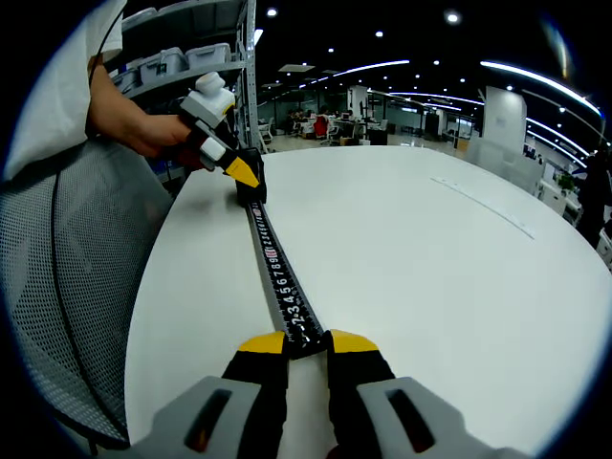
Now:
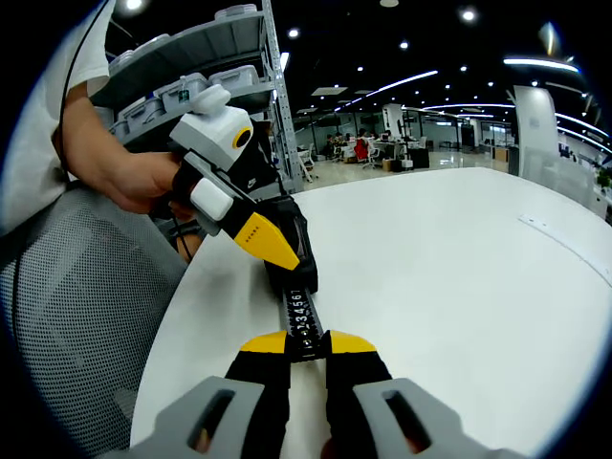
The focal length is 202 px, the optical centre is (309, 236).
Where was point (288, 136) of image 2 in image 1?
[251, 110]
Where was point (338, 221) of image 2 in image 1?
[285, 171]
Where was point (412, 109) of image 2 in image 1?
[378, 93]
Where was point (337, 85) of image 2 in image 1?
[305, 63]
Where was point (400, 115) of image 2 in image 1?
[364, 97]
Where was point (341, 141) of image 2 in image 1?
[302, 116]
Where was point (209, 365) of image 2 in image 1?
[199, 237]
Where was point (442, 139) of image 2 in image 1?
[405, 124]
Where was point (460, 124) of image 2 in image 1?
[425, 112]
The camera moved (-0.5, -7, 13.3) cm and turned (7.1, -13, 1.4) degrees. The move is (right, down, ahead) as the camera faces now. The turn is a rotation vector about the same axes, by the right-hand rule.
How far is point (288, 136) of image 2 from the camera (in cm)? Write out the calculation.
Match in image 1: (251, 110)
Lens distortion: too large to triangulate
Depth by eye ≈ 90.5 cm
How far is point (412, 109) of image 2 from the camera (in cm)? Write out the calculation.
Match in image 1: (378, 93)
Lens distortion: too large to triangulate
Depth by eye ≈ 487.1 cm
